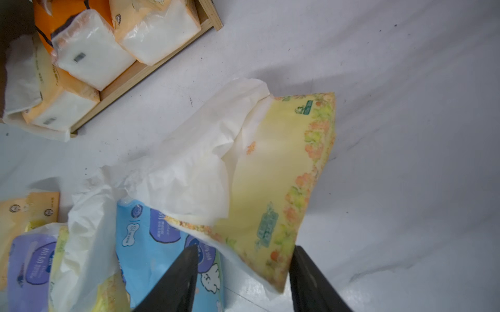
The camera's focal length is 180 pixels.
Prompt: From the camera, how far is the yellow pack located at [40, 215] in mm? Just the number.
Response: 281

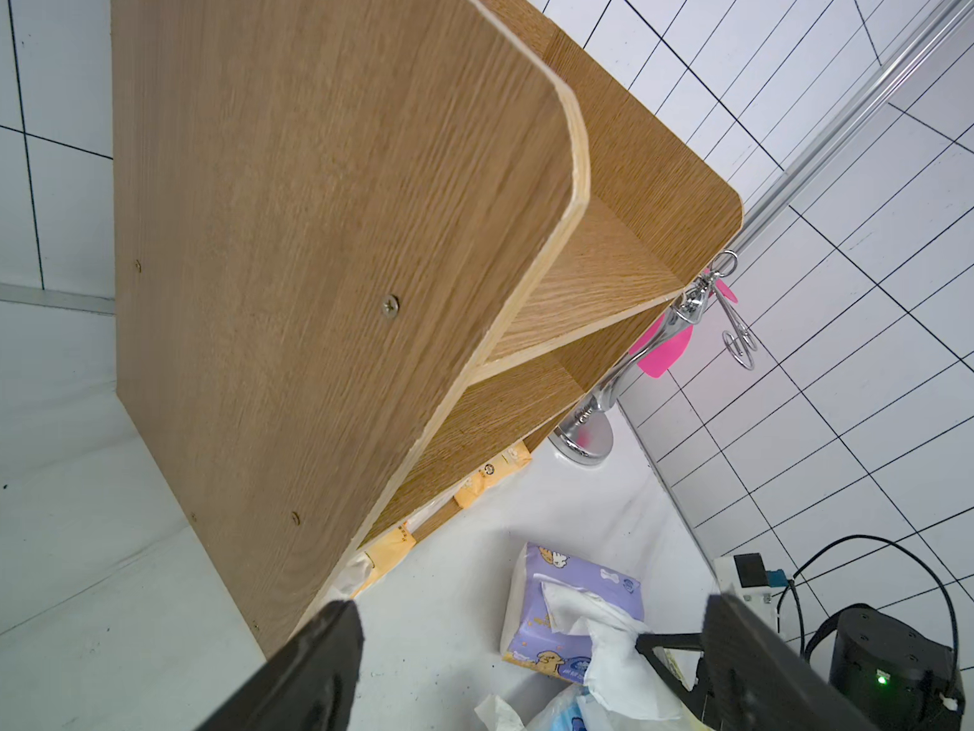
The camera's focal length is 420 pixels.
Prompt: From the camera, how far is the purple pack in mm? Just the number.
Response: 396

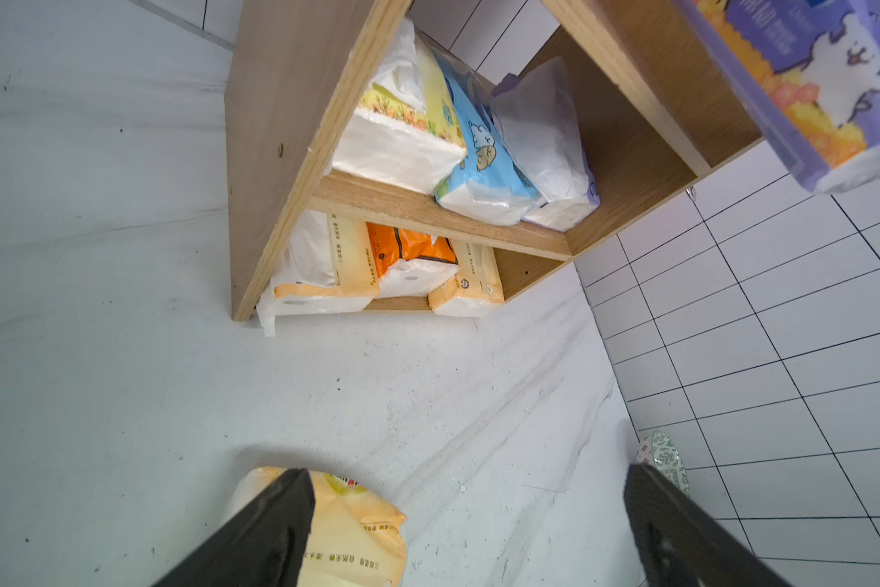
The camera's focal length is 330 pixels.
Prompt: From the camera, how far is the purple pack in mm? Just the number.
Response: 142

